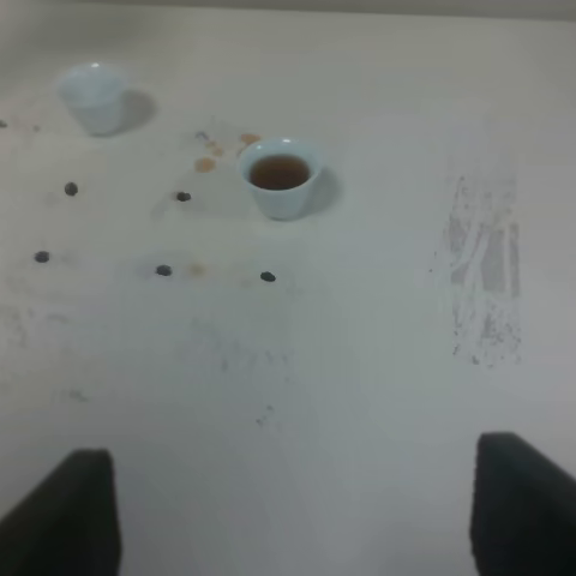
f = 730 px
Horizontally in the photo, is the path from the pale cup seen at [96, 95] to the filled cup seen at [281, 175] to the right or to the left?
right
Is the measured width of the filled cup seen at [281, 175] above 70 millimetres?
no
